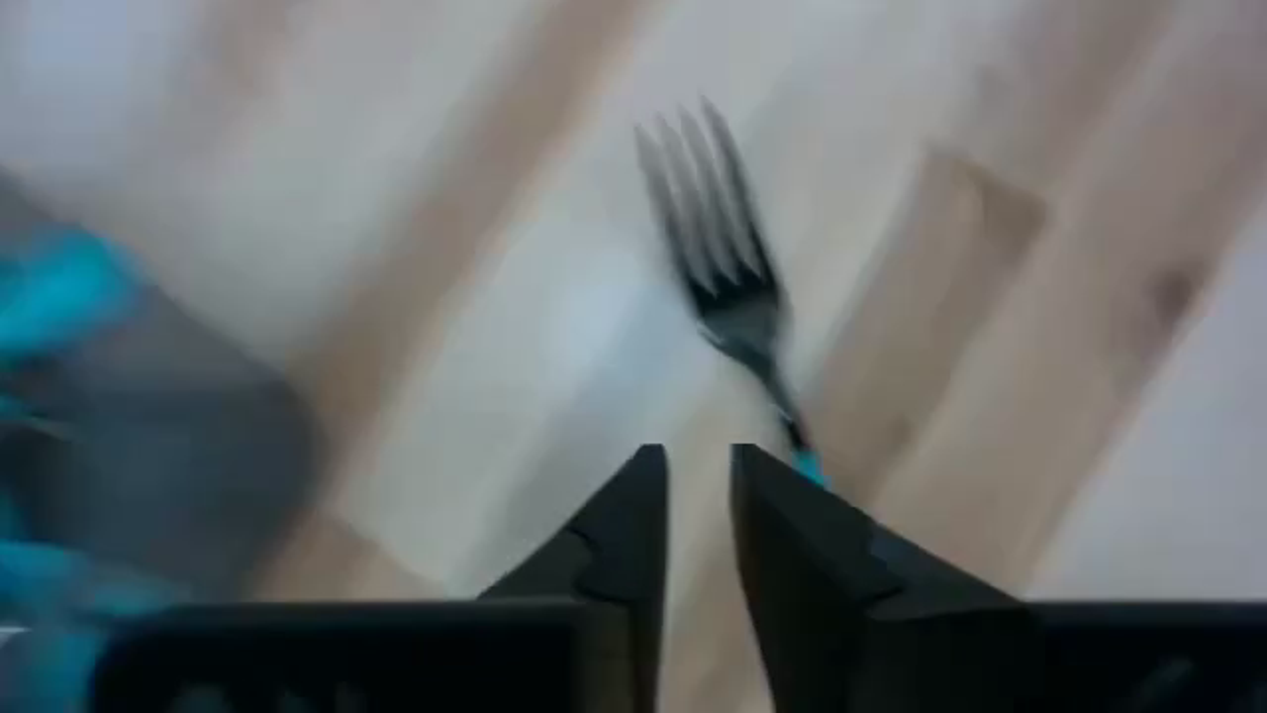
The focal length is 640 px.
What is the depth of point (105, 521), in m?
0.205
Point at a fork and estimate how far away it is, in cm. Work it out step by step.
Pixel: (693, 167)
Endpoints: (694, 316), (781, 288)
Apparent size = sqrt((781 - 694)^2 + (316 - 288)^2) = 91 px
Real size: about 2.7 cm
Depth = focal length * real size / apparent size = 640 * 2.7 / 91 = 19.0 cm
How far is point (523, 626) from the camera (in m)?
0.035
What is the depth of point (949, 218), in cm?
18.8
